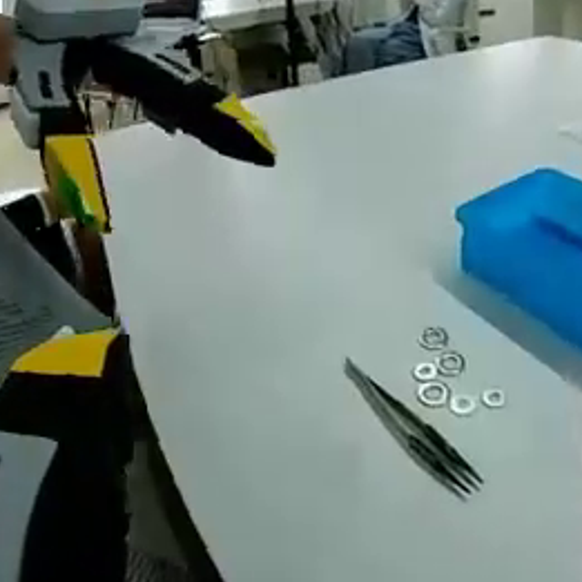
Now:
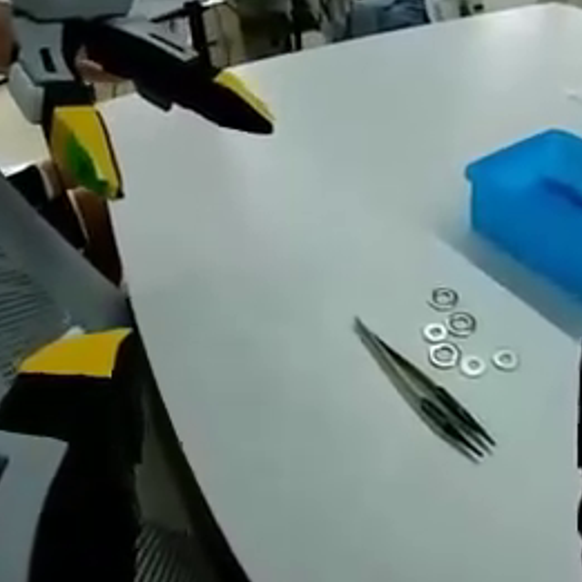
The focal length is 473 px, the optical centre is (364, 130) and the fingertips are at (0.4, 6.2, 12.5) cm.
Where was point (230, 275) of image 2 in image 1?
[225, 314]
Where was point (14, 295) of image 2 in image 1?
[9, 322]
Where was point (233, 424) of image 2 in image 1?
[226, 463]
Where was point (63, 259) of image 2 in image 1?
[58, 292]
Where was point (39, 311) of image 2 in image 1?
[32, 332]
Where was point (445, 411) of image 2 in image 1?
[434, 449]
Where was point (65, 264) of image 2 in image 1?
[60, 296]
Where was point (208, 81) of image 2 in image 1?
[210, 107]
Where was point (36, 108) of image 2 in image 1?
[34, 133]
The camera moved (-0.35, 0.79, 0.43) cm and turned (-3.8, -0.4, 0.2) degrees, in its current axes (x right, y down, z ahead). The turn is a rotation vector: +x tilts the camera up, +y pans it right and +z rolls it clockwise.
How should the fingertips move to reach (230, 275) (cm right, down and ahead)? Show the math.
Match in image 1: (225, 314)
Lens distortion: too large to triangulate
Depth by eye ≈ 33.1 cm
Right of the camera ≈ -9.9 cm
Down from the camera ≈ 10.8 cm
Offset = (right, down, depth) − fingertips = (-9.9, 10.8, 33.1) − (0.4, 6.2, 12.5) = (-10.3, 4.6, 20.6) cm
Between the fingers? no
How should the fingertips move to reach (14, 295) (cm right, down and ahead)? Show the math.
Match in image 1: (9, 322)
Lens distortion: too large to triangulate
Depth by eye ≈ 21.9 cm
Right of the camera ≈ -21.5 cm
Down from the camera ≈ 10.2 cm
Offset = (right, down, depth) − fingertips = (-21.5, 10.2, 21.9) − (0.4, 6.2, 12.5) = (-21.9, 4.0, 9.4) cm
Between the fingers? no
